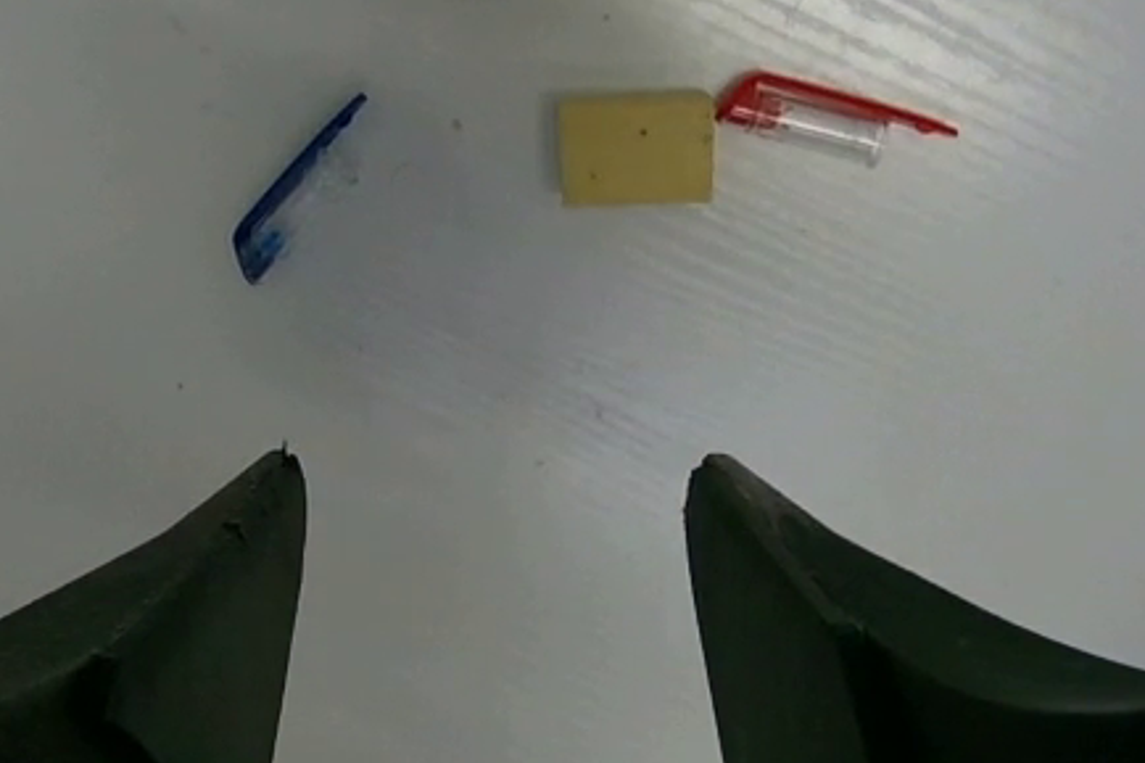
Prompt: How wide is the speckled off-white block eraser, for grasping purposes? (Unit: centimeters) Answer in JSON.
Response: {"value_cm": 3.2}

